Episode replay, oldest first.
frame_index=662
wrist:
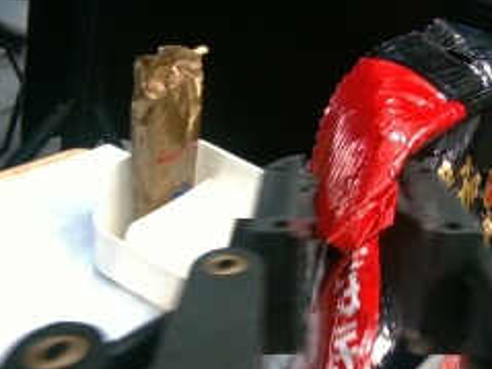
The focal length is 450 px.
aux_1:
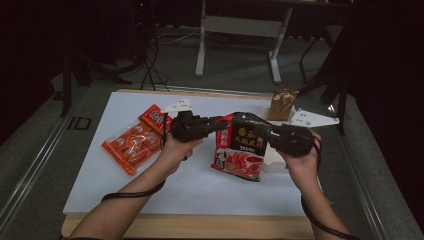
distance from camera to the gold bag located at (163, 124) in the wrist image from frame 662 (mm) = 371
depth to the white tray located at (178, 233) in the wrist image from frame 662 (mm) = 389
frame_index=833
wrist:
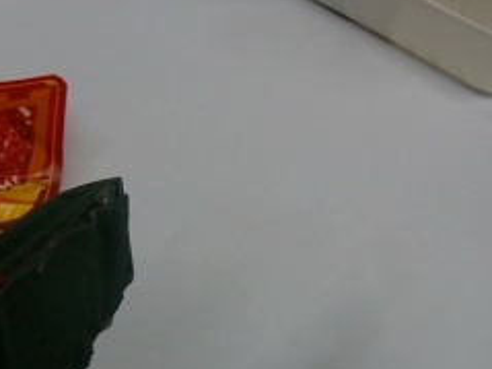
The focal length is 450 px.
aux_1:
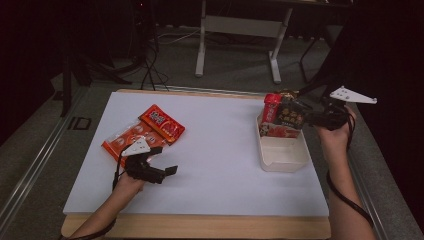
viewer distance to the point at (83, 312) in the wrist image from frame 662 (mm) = 355
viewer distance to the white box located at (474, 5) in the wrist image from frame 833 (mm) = 426
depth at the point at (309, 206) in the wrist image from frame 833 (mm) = 231
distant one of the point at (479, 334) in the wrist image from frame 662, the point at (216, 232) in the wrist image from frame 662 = point at (216, 232) in the wrist image from frame 662
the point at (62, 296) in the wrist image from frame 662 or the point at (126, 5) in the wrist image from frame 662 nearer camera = point at (62, 296) in the wrist image from frame 662
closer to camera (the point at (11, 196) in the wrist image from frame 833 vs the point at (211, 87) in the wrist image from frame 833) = point at (11, 196) in the wrist image from frame 833
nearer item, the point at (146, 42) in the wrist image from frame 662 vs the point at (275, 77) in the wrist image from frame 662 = point at (275, 77) in the wrist image from frame 662
